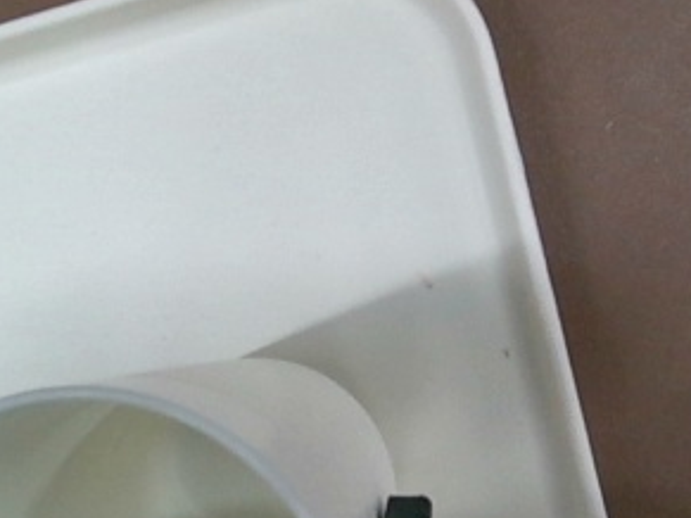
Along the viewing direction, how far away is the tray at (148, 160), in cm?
20.9 centimetres
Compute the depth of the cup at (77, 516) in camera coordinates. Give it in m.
0.195 metres
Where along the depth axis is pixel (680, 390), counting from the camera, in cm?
18.8 centimetres
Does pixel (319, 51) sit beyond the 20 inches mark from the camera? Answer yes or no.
No
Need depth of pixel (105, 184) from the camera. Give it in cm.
21.2 centimetres
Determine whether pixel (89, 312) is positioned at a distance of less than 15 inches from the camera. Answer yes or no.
Yes
